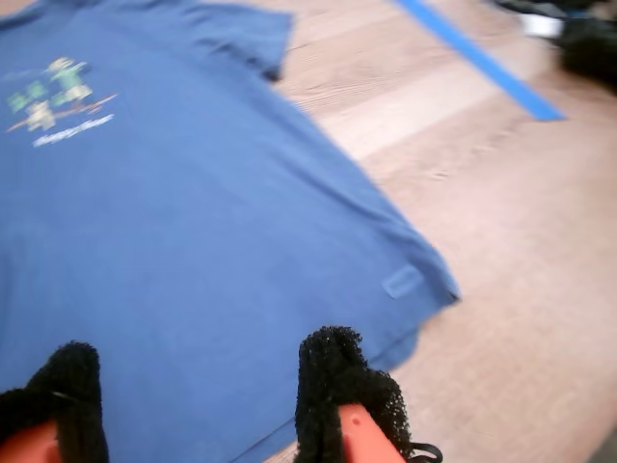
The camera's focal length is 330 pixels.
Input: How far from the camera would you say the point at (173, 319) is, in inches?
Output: It's about 10.5 inches away.
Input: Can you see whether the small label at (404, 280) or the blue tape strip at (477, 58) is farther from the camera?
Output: The blue tape strip is the more distant one.
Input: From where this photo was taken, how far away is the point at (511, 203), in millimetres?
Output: That's 343 millimetres.
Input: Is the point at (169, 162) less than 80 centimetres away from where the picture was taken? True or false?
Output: true
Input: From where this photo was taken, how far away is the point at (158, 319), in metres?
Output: Roughly 0.267 metres from the viewpoint.
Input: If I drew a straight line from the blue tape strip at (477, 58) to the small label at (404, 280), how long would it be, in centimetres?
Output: Roughly 34.8 centimetres in a straight line.
